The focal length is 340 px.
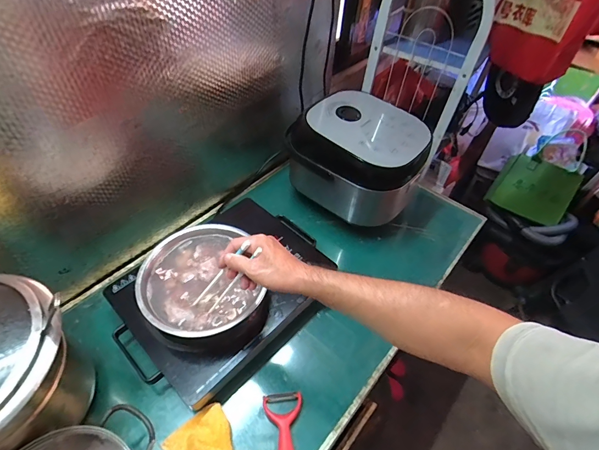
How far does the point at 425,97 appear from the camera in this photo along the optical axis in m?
1.24

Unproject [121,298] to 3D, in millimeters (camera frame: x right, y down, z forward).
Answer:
(-356, 148, 679)

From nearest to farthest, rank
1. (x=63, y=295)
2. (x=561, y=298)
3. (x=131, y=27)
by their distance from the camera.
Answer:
(x=131, y=27), (x=63, y=295), (x=561, y=298)

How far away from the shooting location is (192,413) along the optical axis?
608 mm

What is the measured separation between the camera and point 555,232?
5.201 feet

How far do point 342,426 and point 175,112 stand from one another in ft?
2.28

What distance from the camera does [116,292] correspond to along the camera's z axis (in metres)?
0.69

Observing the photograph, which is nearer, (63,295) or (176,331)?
(176,331)

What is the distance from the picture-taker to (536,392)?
10.99 inches

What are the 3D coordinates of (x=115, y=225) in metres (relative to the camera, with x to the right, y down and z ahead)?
(-0.413, 0.000, 0.760)

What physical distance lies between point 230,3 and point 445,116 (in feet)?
2.41

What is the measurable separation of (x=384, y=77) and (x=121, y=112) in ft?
2.95

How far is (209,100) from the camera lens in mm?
761

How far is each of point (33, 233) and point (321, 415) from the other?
25.57 inches

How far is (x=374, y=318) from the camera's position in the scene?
428 millimetres

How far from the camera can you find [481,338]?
0.36 metres

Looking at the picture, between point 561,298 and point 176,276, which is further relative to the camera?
point 561,298

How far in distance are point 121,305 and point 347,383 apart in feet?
1.53

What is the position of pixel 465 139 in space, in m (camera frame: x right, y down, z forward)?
(0.959, -0.490, 1.918)

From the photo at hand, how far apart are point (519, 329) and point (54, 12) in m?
0.70

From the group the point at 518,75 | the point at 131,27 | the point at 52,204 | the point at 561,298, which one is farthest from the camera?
the point at 561,298

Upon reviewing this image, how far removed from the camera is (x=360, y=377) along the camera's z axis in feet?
2.14

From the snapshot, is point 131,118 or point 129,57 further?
point 131,118
